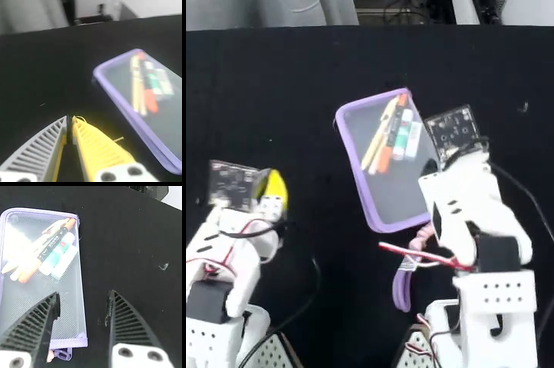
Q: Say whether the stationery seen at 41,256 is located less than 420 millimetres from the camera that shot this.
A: yes
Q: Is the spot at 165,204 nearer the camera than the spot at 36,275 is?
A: no
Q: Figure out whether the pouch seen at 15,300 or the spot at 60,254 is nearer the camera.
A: the pouch seen at 15,300
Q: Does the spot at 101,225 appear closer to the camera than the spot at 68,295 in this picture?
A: no
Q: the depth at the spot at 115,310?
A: 113 millimetres
